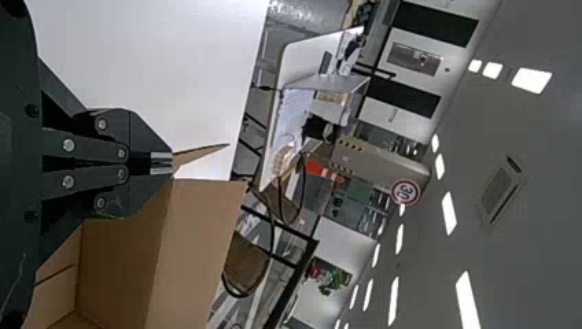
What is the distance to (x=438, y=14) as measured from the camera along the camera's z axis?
29.068 feet

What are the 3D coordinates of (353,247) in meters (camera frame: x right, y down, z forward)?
(2.466, 3.349, 11.792)

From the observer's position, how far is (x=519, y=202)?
3201mm

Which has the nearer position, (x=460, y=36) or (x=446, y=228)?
(x=446, y=228)

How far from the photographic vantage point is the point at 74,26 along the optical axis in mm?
249

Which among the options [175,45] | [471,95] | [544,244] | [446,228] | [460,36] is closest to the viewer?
[175,45]

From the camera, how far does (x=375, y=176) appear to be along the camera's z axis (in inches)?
322.94

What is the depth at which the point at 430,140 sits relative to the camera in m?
10.030

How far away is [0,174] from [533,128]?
183.23 inches

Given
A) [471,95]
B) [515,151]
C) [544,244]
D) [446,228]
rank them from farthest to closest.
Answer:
[471,95]
[446,228]
[515,151]
[544,244]

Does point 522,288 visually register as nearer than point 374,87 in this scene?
Yes

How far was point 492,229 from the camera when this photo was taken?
3530mm

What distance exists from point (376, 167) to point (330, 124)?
6975mm

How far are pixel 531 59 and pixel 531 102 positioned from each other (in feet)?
3.596

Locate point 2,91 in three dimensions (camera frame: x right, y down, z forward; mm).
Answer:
(-97, -24, 99)

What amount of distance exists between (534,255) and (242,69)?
3264mm

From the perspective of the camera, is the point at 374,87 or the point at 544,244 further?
the point at 374,87

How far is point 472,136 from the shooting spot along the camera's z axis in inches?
226.04

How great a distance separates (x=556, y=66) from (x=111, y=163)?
16.616 ft

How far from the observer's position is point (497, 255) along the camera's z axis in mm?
3204

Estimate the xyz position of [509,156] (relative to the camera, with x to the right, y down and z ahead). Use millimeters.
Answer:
(2858, -85, 3849)

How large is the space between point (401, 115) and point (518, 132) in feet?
21.098

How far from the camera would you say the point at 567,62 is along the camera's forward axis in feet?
11.437
